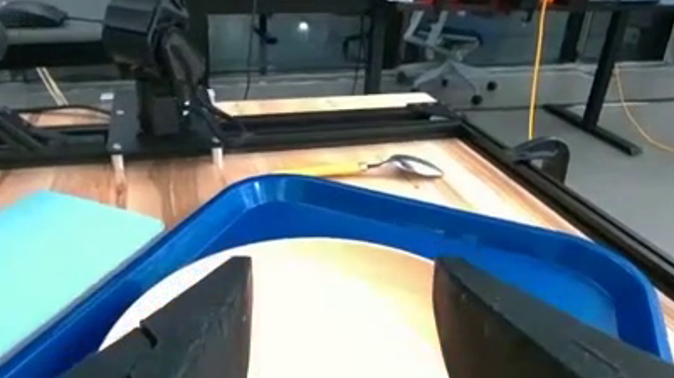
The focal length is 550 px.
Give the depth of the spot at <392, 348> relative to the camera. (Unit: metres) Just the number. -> 0.353
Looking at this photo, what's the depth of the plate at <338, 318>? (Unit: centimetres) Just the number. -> 37.2
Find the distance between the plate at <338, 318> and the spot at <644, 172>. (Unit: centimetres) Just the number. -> 283.9
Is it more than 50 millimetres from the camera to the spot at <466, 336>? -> Yep
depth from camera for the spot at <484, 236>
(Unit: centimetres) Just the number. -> 48.0
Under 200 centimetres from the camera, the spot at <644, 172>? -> Nope
